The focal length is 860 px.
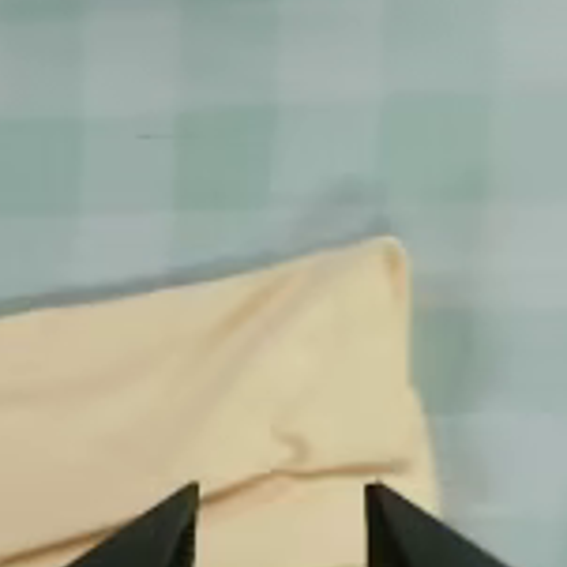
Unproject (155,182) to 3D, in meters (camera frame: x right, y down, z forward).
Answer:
(-0.051, -0.040, 0.346)

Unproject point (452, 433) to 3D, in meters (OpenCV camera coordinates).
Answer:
(0.064, 0.057, 0.321)

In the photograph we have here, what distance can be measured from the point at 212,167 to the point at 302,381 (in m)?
0.092

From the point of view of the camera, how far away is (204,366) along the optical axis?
0.327m

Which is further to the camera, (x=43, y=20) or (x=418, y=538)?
(x=43, y=20)

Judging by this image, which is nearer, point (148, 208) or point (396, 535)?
point (396, 535)

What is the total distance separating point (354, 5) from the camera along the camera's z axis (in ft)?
1.072

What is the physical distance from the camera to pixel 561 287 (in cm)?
31.4

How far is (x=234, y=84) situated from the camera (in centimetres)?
33.9

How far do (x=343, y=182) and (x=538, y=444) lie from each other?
4.81 inches

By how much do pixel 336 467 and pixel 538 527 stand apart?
0.078m

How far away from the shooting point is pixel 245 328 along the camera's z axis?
32.5cm

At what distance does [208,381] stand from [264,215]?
0.222 ft

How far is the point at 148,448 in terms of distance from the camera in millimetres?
331

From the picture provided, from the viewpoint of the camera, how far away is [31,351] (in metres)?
0.342

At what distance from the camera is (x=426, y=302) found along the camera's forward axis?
12.75 inches

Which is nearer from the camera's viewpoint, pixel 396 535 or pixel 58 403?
pixel 396 535

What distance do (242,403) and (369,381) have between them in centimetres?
4.9

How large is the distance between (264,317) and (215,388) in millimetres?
33

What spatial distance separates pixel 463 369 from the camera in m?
0.321

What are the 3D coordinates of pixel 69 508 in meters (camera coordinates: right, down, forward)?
(-0.085, 0.090, 0.337)
